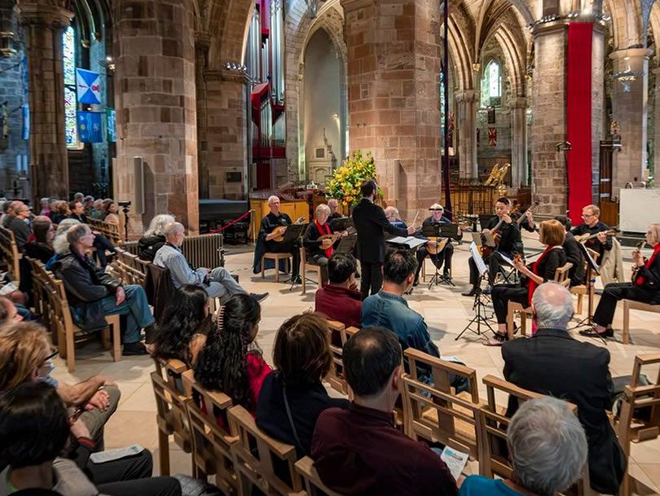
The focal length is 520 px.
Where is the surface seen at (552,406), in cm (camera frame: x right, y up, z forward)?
(60, -43, 141)

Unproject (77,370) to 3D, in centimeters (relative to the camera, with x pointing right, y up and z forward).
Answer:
(-220, -106, 464)

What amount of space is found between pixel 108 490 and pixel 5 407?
27.5 inches

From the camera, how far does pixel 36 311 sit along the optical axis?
6.20 m

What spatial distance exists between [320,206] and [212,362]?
5.51 meters

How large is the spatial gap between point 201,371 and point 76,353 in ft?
11.1

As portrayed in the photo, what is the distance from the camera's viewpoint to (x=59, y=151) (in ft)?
46.6

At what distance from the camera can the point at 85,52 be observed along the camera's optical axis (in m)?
20.7

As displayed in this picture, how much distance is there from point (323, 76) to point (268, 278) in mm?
18920

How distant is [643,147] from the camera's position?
17.6 meters

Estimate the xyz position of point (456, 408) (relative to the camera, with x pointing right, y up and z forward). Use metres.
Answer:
(0.69, -0.88, 2.87)

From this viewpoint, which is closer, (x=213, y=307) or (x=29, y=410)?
(x=29, y=410)

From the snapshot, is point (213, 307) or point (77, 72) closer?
point (213, 307)

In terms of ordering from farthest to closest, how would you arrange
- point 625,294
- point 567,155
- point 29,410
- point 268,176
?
point 268,176
point 567,155
point 625,294
point 29,410

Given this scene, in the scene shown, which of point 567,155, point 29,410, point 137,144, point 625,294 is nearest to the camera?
point 29,410

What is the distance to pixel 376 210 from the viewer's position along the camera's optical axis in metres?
5.65

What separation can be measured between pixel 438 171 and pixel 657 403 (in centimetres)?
835

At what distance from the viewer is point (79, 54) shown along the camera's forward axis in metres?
20.5

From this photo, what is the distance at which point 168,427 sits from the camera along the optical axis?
2.85m

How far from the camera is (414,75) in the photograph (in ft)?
32.2

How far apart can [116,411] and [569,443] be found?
10.8 feet

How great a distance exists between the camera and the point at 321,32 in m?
25.1

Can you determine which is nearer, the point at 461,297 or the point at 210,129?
the point at 461,297
